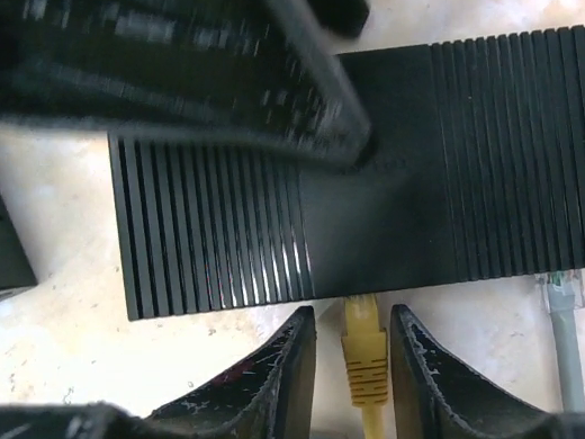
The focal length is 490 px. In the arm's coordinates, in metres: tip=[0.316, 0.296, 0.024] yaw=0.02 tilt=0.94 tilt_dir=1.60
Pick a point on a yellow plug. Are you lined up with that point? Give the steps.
Yellow plug: pixel (365, 337)
Spot straight below the gripper: (354, 317)
Offset right in the picture: about 0.004 m
Offset up in the picture: about -0.005 m
Picture right, in the arm's axes = (cos(yaw), sin(yaw)) = (cos(0.02), sin(0.02)) = (1.000, 0.020)
Picture up, in the arm's axes = (-sin(yaw), cos(yaw)) = (-0.020, 1.000)
Move = offset right * picture right + offset up * picture up = 0.004 * (1.000, 0.020) + (-0.005) * (-0.020, 1.000) = (0.004, -0.005) m
Goal = tip + move = (0.316, 0.296) + (0.004, -0.005) = (0.320, 0.291) m
Distance to move = sqrt(0.004^2 + (-0.005)^2) = 0.006 m
Lined up (within 0.02 m)? 0.006 < 0.02, so yes
